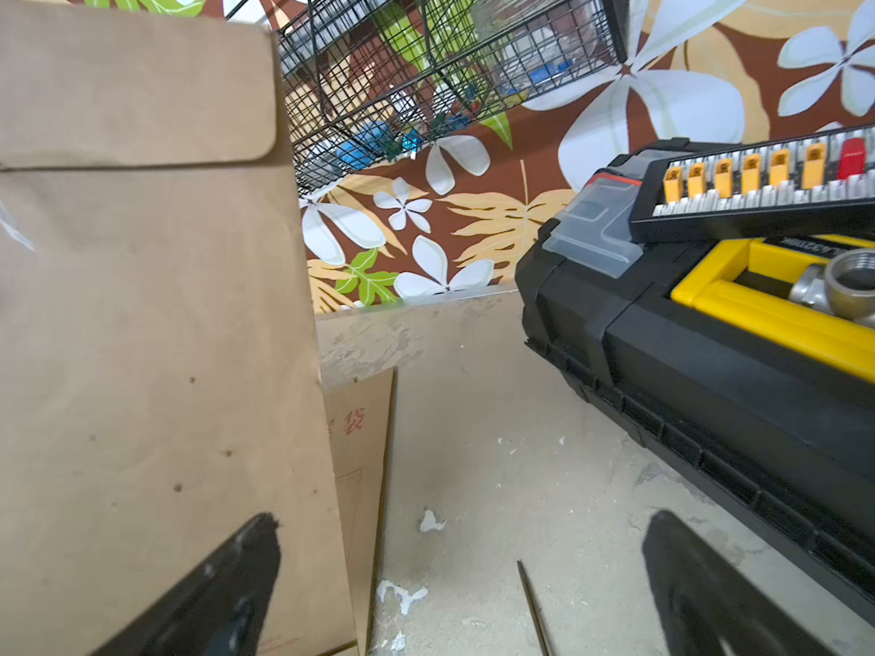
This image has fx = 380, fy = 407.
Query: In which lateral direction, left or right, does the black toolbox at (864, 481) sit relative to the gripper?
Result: Right.
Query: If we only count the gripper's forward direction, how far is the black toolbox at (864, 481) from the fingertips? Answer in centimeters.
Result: About 4.6 cm.
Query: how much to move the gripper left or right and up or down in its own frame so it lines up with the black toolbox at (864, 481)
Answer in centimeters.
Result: Right: 16.1 cm and down: 3.4 cm.
